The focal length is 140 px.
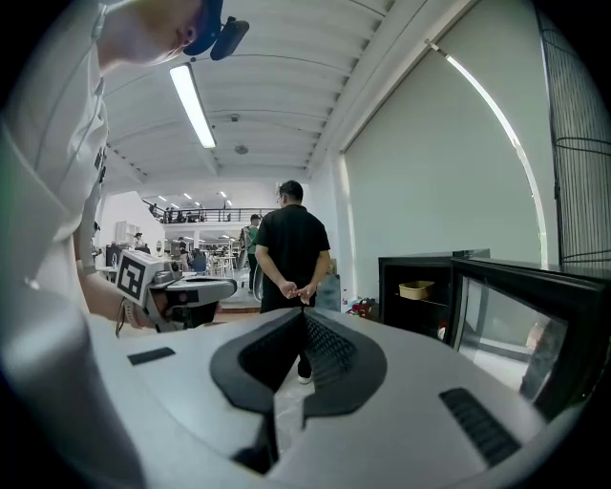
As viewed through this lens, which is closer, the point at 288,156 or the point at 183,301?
the point at 183,301

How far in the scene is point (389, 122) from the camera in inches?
44.47

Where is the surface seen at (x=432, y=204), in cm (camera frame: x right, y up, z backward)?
(97.1, 26.4, -86.5)

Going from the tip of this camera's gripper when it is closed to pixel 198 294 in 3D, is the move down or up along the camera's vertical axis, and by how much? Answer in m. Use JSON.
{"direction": "down", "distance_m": 0.026}

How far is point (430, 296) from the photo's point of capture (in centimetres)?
46.6

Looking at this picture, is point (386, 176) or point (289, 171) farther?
point (289, 171)

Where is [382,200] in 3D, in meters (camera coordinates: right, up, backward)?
(0.829, 0.425, -1.410)

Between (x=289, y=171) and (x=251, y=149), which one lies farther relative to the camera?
(x=289, y=171)

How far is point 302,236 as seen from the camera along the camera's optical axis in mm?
1015

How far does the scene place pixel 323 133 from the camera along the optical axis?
2.05m

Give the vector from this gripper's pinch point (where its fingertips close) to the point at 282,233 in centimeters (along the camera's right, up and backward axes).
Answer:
(-15.5, 9.6, -89.4)

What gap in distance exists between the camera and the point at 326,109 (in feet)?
5.33

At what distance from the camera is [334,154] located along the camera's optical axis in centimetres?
212.7

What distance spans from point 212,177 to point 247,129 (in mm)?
1478

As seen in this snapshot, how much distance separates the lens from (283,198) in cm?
117.3

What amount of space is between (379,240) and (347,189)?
958 millimetres

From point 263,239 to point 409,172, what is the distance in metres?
1.35

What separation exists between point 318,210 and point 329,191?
576 mm

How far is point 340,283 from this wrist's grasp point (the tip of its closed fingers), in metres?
1.85

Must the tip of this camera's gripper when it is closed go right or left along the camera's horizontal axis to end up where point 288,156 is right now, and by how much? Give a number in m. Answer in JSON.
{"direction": "left", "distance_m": 0.332}

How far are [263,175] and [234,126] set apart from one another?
1286 millimetres

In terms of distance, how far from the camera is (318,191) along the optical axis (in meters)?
2.68

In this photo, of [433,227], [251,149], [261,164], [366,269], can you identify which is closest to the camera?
[433,227]

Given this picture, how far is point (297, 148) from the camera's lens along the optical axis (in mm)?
2505

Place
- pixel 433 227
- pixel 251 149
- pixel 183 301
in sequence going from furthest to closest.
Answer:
pixel 251 149 → pixel 433 227 → pixel 183 301

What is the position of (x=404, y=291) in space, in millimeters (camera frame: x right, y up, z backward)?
(424, -223, -525)

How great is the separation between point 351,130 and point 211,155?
2559mm
